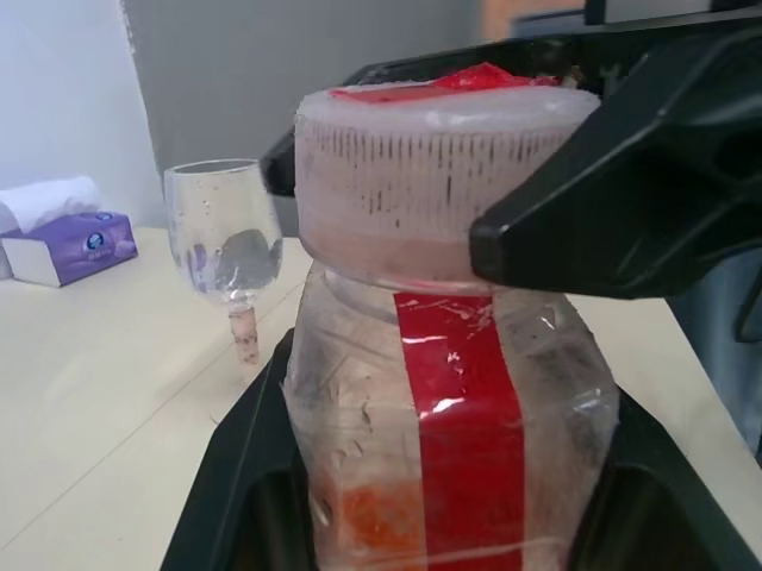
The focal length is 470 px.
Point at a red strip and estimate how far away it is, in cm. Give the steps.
Position in the image: (464, 393)
Opposite edges: (450, 298), (482, 547)
Size in the image = √((482 − 450)² + (547 − 298)²) = 251 px
Real size ≈ 3.2 cm
Distance from the camera = focal length × real size / size in the image = 470 × 3.2 / 251 = 6.0 cm
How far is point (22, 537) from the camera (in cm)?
24.3
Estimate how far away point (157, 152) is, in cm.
80.8
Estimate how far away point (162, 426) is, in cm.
31.9
